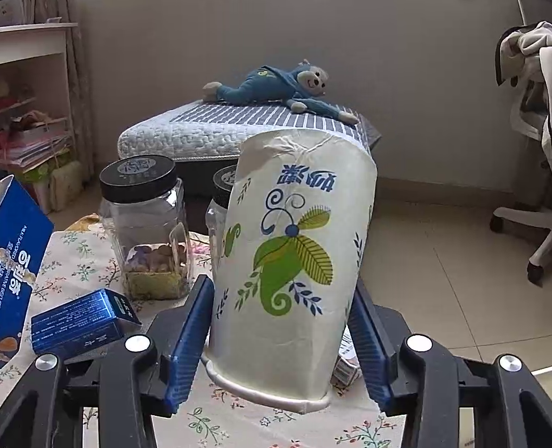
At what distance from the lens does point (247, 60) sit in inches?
41.79

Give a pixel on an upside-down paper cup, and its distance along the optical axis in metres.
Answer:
[291,260], 0.085 metres

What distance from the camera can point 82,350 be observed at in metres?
0.30

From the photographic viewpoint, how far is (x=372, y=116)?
111.4 cm

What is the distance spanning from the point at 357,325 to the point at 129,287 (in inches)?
14.14

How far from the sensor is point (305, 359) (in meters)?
0.08

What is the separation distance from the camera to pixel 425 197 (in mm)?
1235

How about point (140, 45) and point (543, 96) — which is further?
point (140, 45)

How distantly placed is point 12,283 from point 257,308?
15.5cm

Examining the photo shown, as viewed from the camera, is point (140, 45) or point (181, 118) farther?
point (140, 45)

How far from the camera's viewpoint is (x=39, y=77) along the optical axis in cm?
101.1

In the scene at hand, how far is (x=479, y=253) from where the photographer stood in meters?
0.93

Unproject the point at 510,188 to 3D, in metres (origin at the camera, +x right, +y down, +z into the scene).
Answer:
(1.082, -0.147, 1.189)

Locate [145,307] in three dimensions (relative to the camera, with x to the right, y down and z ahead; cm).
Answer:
(-16.6, 10.8, 37.6)

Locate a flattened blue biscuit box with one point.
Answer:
(2,265)

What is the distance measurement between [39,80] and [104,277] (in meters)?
1.22

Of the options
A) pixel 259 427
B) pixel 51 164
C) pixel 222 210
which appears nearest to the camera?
pixel 259 427

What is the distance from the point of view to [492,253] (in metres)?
0.93

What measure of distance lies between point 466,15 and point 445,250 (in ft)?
2.90
